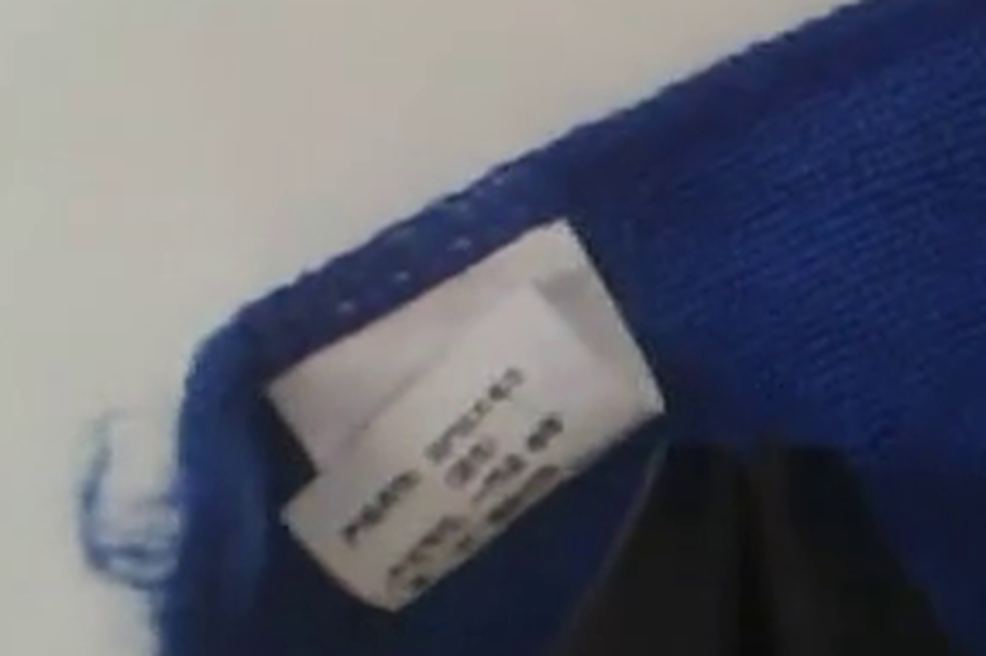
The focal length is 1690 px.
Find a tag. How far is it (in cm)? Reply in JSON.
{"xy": [517, 403], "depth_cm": 13.3}
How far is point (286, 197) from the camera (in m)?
0.148
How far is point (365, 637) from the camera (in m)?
0.135
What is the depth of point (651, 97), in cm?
14.0
